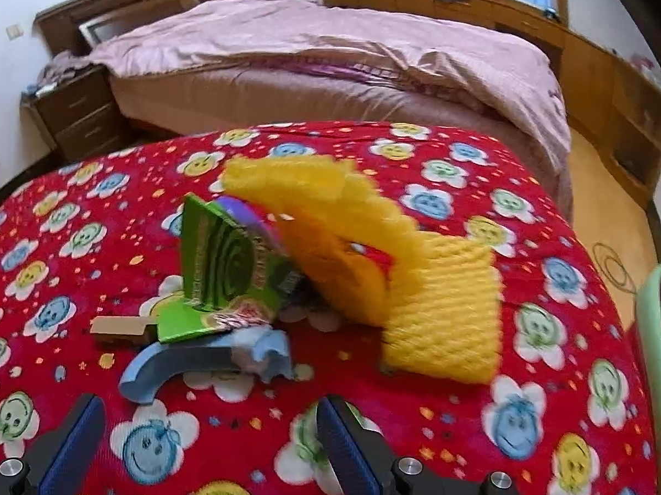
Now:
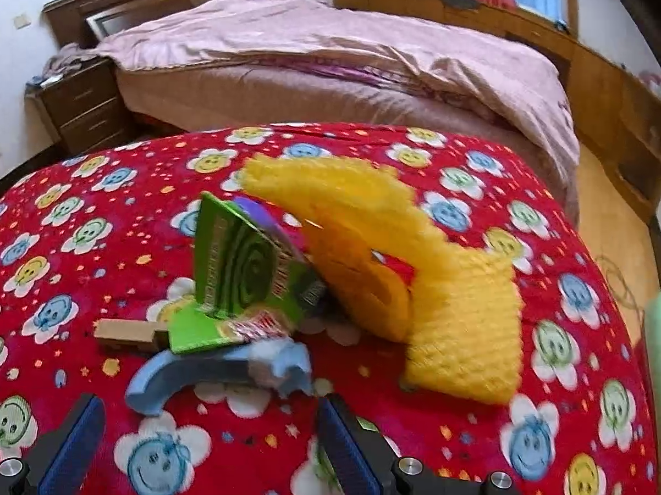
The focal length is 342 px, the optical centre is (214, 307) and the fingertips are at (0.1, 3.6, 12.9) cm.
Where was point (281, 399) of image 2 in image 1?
[264, 384]
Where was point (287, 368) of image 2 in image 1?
[265, 353]
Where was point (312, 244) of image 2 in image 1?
[289, 238]
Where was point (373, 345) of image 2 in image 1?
[355, 332]
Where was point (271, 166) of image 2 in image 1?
[247, 166]
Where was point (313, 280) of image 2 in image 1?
[289, 271]
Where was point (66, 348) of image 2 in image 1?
[64, 345]
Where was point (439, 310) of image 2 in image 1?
[416, 295]
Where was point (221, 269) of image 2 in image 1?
[206, 265]
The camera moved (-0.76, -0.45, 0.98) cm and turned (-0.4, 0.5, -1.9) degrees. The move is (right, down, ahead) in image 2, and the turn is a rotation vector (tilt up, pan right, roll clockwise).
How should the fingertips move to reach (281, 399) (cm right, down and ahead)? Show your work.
Same point in image 1: (264, 384)
Lens distortion: small
Without the rotation = (264, 384) rotated by (0.4, -0.5, 1.9) degrees = (258, 383)
Parallax in x = 258 - 281 = -23 px
Pixels from centre = 258 - 214 = 44 px
Depth = (focal length * move right - pixels from centre * move ahead) / parallax = (342 * (-0.76) - 44 * 0.98) / (-23) = (-259.92 - 43.12) / (-23) = -303.04 / (-23) = 13.2 cm
Right of the camera: about 2.7 cm
Down from the camera: about 3.7 cm
From the fingertips = (right, down, depth) - fingertips = (2.7, 3.7, 13.2) - (0.1, 3.6, 12.9) = (2.6, 0.1, 0.3) cm
Between the fingers? maybe
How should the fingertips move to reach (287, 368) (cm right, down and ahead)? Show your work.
Same point in image 1: (265, 353)
Lens distortion: small
Without the rotation = (265, 353) rotated by (0.4, -0.5, 1.9) degrees = (260, 352)
Parallax in x = 260 - 287 = -27 px
Pixels from centre = 260 - 214 = 46 px
Depth = (focal length * move right - pixels from centre * move ahead) / parallax = (342 * (-0.76) - 46 * 0.98) / (-27) = (-259.92 - 45.08) / (-27) = -305 / (-27) = 11.3 cm
Right of the camera = (x - centre x) * depth / focal length = (287 - 214) * 11.3 / 342 = 2.4 cm
Down from the camera = (y - centre y) * depth / focal length = (368 - 307) * 11.3 / 342 = 2.0 cm
From the fingertips = (right, down, depth) - fingertips = (2.4, 2.0, 11.3) - (0.1, 3.6, 12.9) = (2.3, -1.6, -1.6) cm
Between the fingers? no
